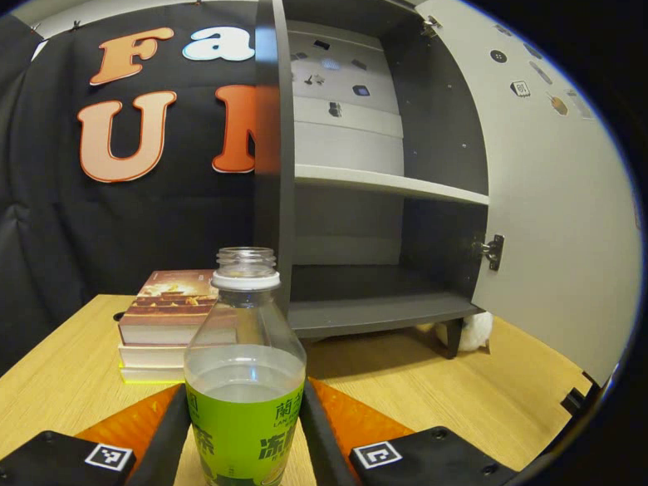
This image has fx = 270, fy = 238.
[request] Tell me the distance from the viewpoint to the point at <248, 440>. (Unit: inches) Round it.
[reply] 4 in, roughly.
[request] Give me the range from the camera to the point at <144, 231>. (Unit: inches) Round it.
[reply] 25 in.
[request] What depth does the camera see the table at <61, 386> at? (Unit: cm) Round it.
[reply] Maybe 19 cm.
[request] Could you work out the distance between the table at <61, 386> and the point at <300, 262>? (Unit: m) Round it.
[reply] The distance is about 0.54 m.
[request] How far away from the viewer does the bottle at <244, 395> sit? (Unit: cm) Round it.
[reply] Somewhere near 9 cm.
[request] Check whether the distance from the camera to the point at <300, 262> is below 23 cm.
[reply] No
